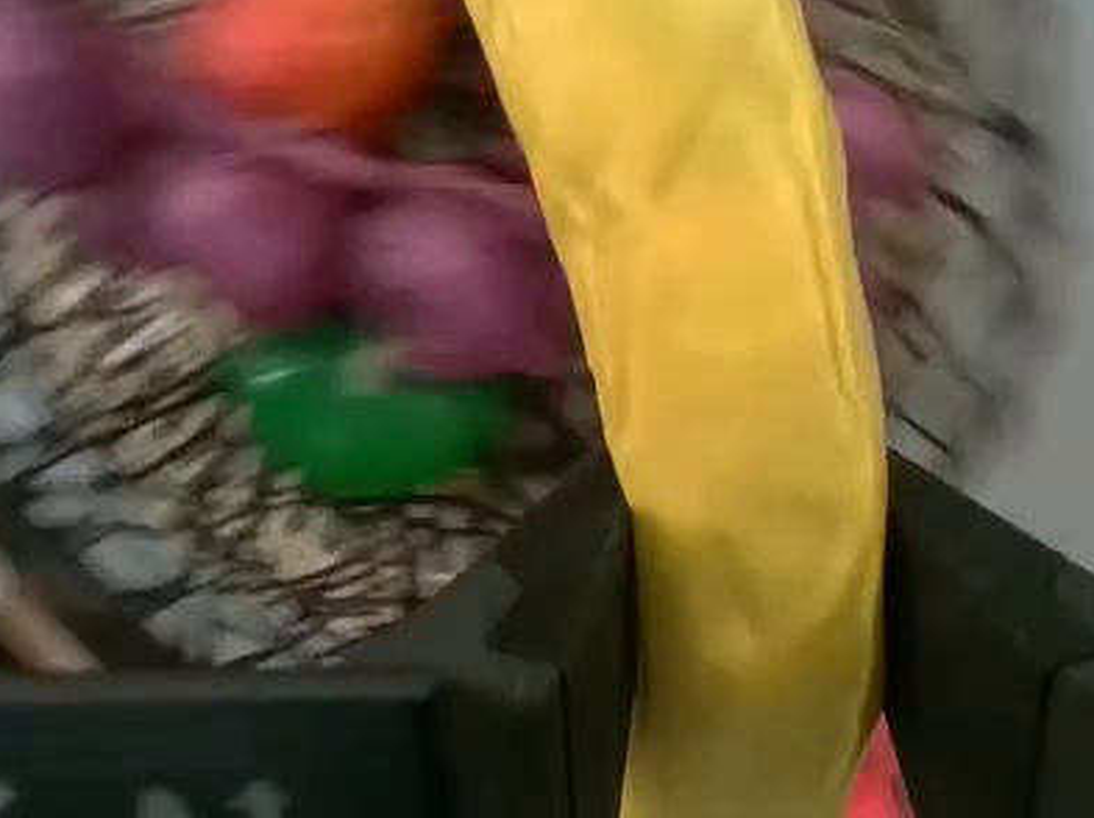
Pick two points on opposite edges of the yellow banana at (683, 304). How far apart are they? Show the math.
True size: about 2.7 cm
Endpoints: (580, 327), (855, 268)
Apparent size = sqrt((855 - 580)^2 + (327 - 268)^2) = 281 px
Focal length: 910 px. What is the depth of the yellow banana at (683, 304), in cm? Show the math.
Distance = focal length * true size / apparent size = 910 * 2.7 / 281 = 8.7 cm
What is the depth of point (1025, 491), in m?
0.342
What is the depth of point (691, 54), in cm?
8.0
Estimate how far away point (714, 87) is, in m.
0.080
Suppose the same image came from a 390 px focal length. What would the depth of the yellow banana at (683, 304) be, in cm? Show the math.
Distance = focal length * true size / apparent size = 390 * 2.7 / 281 = 3.7 cm
